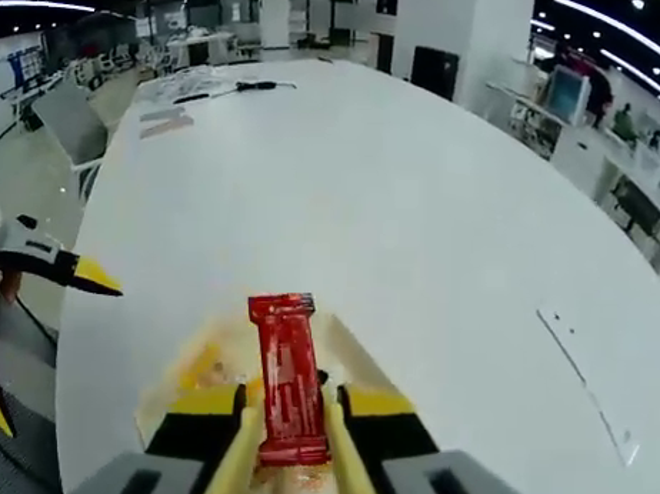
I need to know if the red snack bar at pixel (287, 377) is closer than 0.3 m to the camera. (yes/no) Yes.
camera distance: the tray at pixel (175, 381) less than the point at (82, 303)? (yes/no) Yes.
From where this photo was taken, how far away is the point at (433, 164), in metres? 0.586 m.
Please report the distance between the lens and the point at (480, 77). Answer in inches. 85.3 in.
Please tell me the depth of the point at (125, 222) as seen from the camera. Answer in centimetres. 38.0 cm.
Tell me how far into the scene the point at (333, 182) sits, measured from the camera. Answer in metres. 0.492 m.
